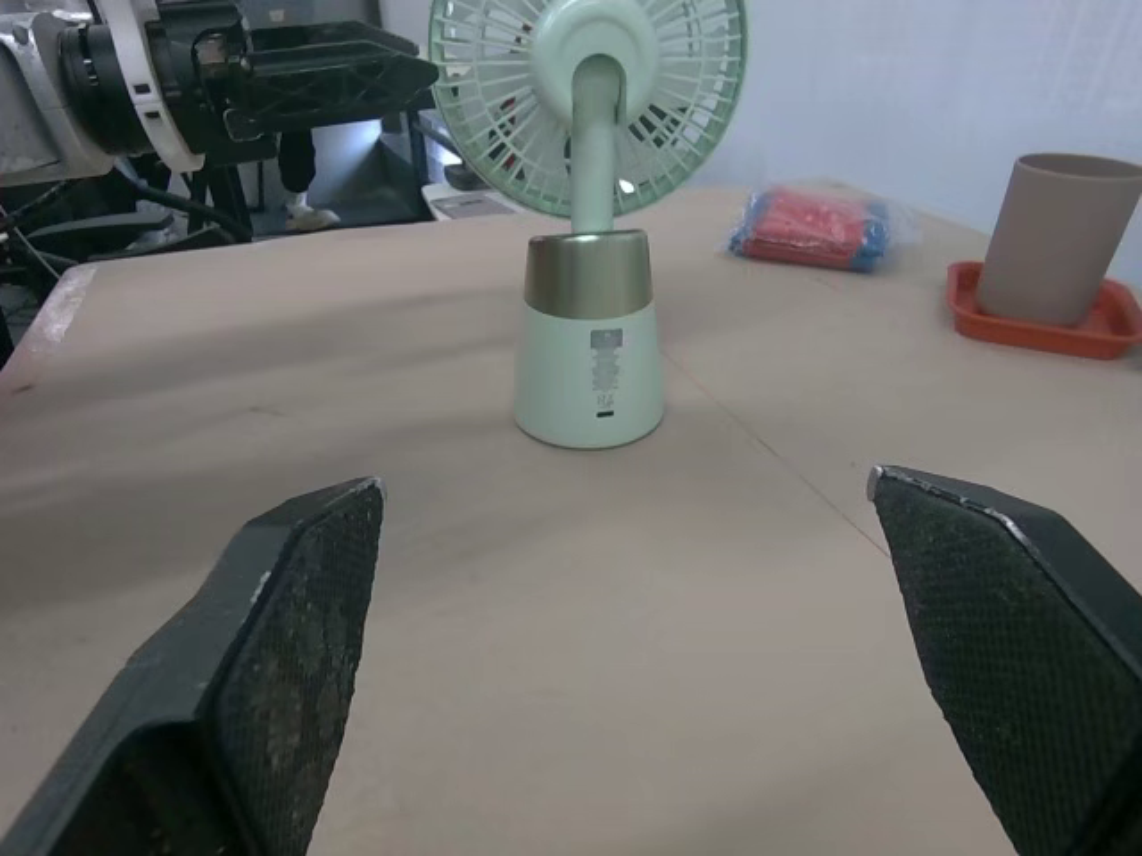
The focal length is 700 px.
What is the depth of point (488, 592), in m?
0.27
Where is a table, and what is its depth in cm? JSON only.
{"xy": [534, 607], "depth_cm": 25.8}
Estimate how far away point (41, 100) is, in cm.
25.7
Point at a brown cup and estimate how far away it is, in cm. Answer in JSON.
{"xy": [1064, 230], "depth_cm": 41.1}
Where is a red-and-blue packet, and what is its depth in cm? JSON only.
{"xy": [810, 227], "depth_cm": 56.1}
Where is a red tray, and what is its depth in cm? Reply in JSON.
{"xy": [1037, 337], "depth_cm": 42.8}
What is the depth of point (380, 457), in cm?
34.0
